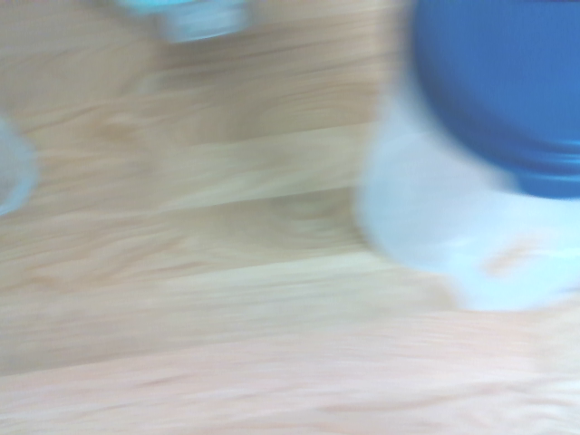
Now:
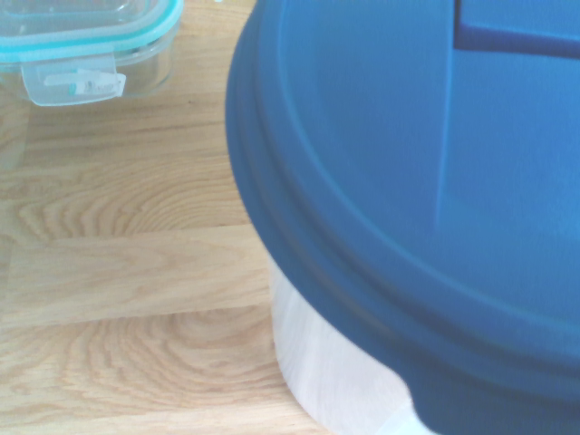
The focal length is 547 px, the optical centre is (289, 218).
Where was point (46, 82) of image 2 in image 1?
[181, 22]
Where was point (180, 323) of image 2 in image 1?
[288, 202]
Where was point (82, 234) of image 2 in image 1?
[210, 139]
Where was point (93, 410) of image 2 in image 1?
[233, 262]
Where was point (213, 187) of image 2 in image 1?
[305, 100]
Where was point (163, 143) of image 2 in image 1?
[263, 66]
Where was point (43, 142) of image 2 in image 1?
[172, 69]
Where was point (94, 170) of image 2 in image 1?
[213, 90]
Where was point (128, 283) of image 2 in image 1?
[247, 175]
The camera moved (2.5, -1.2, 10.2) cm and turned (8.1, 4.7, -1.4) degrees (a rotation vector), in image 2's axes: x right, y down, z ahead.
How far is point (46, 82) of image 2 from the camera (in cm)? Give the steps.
Same point in image 1: (181, 22)
Lens distortion: small
Without the rotation = (181, 22) rotated by (-8.1, -4.7, 1.4) degrees = (143, 100)
Shift in x = 143 - 46 = 97 px
Pixels from centre = 143 - 289 = -146 px
Depth = (focal length * move right - pixels from centre * move ahead) / shift = (547 * 2.5 - (-146) * 10.2) / 97 = (1367.5 - (-1489.2)) / 97 = 2856.7 / 97 = 29.5 cm
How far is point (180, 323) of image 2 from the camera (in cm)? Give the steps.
Same point in image 1: (288, 202)
Lens distortion: small
Without the rotation = (288, 202) rotated by (-8.1, -4.7, 1.4) degrees = (242, 279)
Shift in x = 242 - 180 = 62 px
Pixels from centre = 242 - 289 = -47 px
Depth = (focal length * move right - pixels from centre * move ahead) / shift = (547 * 2.5 - (-47) * 10.2) / 62 = (1367.5 - (-479.4)) / 62 = 1846.9 / 62 = 29.8 cm
